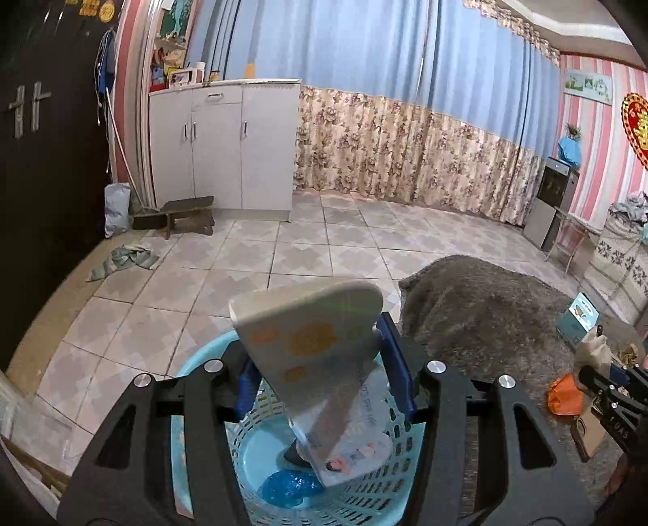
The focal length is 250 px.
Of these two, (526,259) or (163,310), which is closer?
(163,310)

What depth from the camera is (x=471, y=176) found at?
7.119 feet

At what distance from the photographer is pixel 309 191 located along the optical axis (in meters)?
2.218

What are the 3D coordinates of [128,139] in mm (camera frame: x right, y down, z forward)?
(-1270, -771, 1126)

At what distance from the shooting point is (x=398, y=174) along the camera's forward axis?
7.063 feet

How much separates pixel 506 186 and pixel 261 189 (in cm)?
254.9

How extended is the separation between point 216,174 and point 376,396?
1.618 m

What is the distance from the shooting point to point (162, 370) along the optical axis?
0.656 m

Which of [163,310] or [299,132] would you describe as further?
[299,132]

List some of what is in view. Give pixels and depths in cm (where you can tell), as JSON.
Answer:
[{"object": "flat white packet", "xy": [312, 336], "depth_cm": 8.5}, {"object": "blue crumpled wrapper", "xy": [288, 488]}, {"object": "light-blue mesh basket", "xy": [195, 364]}]

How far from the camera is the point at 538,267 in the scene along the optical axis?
1.648m

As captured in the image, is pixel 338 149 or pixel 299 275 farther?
pixel 338 149

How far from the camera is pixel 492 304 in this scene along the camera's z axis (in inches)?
12.75

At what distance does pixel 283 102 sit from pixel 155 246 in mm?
1132

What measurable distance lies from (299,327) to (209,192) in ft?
5.421

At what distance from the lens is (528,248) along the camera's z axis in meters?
1.972

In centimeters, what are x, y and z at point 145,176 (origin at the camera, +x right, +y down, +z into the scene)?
(-119.2, -54.6, 131.2)

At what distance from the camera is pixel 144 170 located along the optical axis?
1285mm
